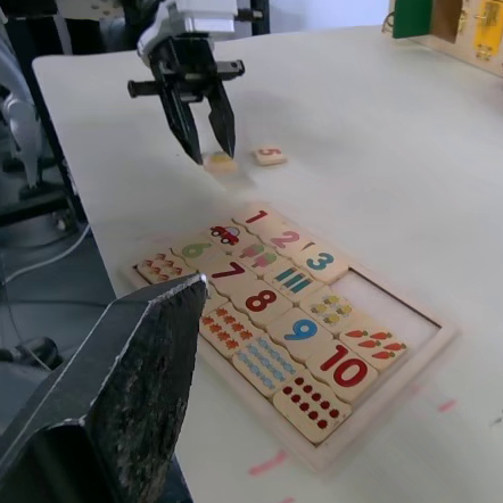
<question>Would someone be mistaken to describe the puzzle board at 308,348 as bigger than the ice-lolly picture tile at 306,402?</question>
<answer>no</answer>
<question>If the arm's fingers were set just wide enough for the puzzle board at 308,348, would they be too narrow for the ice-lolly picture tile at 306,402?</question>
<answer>no</answer>
